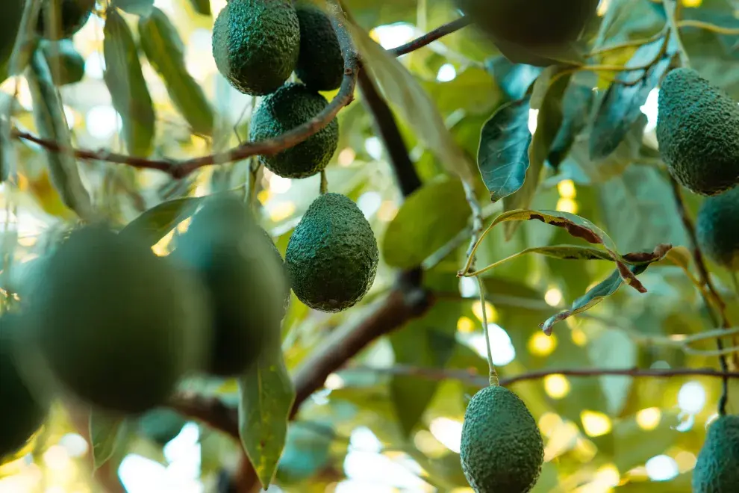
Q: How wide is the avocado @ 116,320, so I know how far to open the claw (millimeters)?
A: 83
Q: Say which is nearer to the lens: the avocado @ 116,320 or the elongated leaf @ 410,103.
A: avocado
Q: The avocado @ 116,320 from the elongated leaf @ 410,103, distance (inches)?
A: 10.8
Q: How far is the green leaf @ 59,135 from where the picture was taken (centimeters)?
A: 85.1
